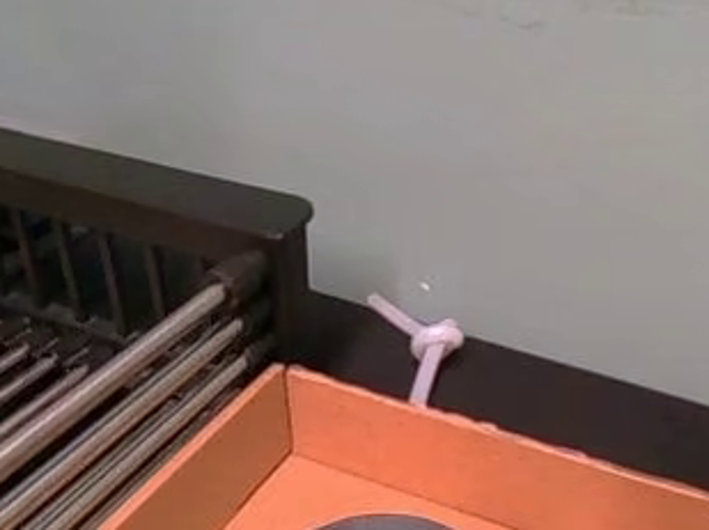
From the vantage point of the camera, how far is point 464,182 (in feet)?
1.274

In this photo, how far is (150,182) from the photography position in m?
0.365

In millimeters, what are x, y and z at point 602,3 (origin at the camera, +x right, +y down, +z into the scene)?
(89, -94, 323)

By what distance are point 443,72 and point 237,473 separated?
17.8 cm

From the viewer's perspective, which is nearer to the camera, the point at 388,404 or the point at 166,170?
the point at 388,404

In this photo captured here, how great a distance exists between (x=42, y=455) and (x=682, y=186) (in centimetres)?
23.9

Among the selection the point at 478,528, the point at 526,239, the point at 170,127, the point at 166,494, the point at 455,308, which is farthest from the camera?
the point at 170,127

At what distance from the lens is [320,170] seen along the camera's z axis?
1.410 ft

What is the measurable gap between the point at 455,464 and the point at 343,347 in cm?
11.9

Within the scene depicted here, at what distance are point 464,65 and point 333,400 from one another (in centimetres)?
14.4

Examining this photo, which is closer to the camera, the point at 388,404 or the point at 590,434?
the point at 388,404

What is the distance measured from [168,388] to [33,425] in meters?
0.050

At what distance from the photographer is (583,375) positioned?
38.6cm

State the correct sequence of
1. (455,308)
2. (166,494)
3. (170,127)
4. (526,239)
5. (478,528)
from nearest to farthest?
(166,494)
(478,528)
(526,239)
(455,308)
(170,127)

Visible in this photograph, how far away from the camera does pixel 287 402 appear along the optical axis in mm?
336

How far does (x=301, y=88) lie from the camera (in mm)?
415

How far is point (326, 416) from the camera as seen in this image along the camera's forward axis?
0.329 m

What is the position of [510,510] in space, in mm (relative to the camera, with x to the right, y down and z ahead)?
(53, 84, 302)

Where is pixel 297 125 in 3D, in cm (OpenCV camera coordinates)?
(-2.5, -6.4, 42.6)

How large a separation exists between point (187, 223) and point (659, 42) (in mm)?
182

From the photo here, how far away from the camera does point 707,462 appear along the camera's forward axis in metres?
0.332

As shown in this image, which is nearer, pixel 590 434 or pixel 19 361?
pixel 590 434

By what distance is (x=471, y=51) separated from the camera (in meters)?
0.360
